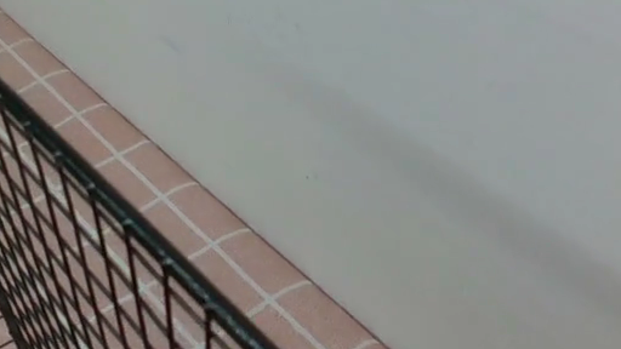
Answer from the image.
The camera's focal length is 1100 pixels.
The camera sees pixel <512, 287> at a depth of 35.8 cm.
The camera sees pixel <371, 186> at a depth of 39.9 cm.
The camera sees pixel <212, 43> at a depth of 45.1 cm.
The camera sees pixel <569, 72> at a depth of 28.3 cm.
The camera sees pixel <319, 76> at a depth of 39.2 cm.
The camera sees pixel <460, 333> at a depth of 40.2 cm.
